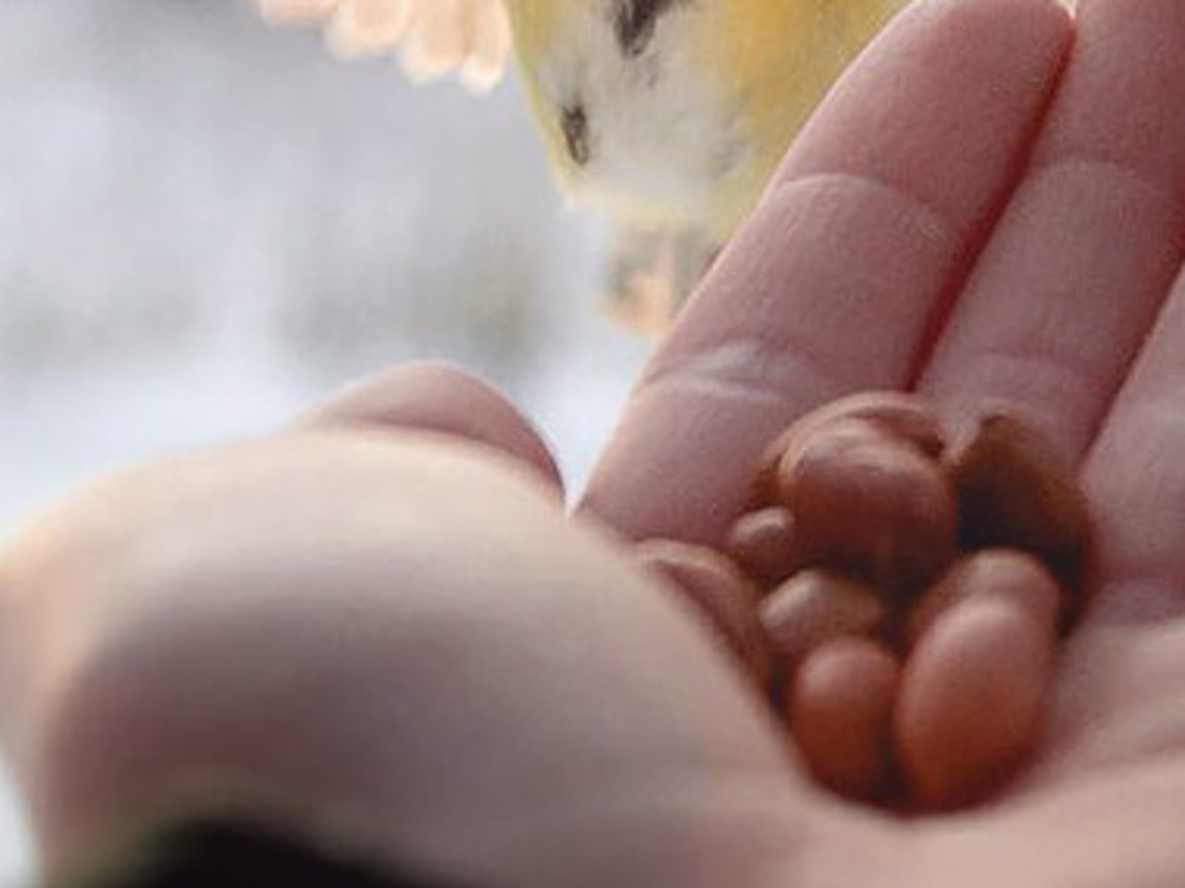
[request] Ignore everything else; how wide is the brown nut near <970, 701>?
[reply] 0.8 cm
